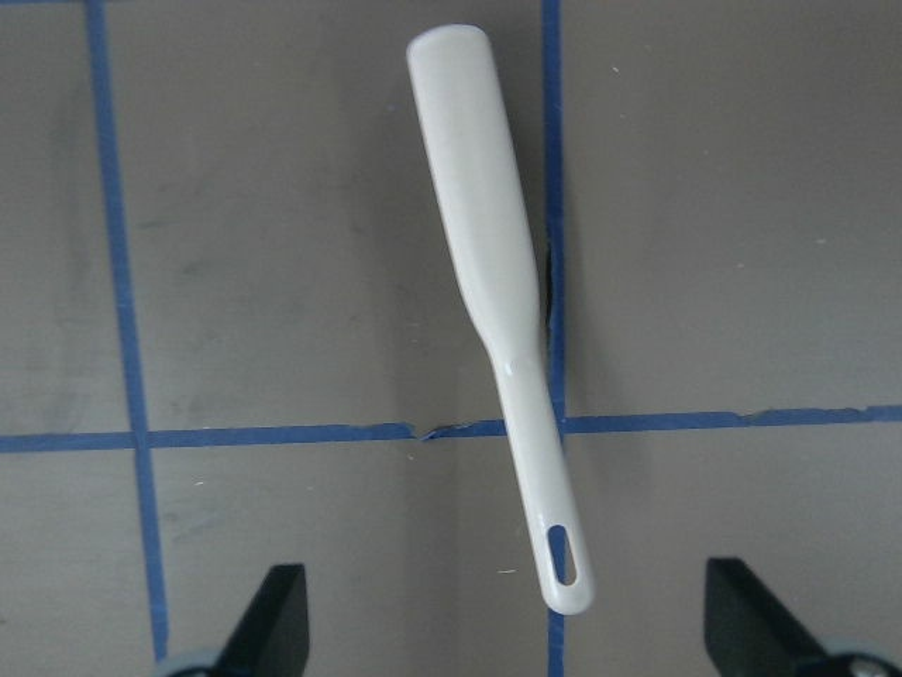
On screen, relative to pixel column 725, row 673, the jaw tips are higher.
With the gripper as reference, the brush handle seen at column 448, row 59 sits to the left.
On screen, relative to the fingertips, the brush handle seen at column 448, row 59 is higher.
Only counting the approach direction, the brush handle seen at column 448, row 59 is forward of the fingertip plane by 15 centimetres.
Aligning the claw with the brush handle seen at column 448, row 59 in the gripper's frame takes 1 centimetre left and 17 centimetres up.
